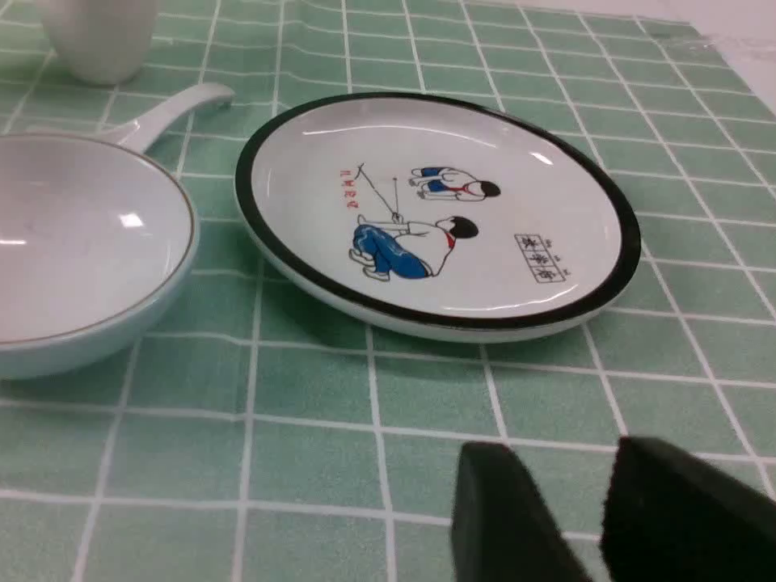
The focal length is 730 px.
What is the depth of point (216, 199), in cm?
37.3
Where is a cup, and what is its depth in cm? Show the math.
Position in the image: (97, 29)
Edge pixels: (51, 42), (150, 42)
Size in pixels = 150 - 51 = 99 px
Physical size ≈ 5.6 cm
Depth = focal length * physical size / size in pixels = 730 * 5.6 / 99 = 41.3 cm
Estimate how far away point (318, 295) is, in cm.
30.2
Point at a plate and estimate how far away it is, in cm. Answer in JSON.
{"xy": [431, 212], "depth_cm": 37.2}
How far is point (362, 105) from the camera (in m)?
0.41
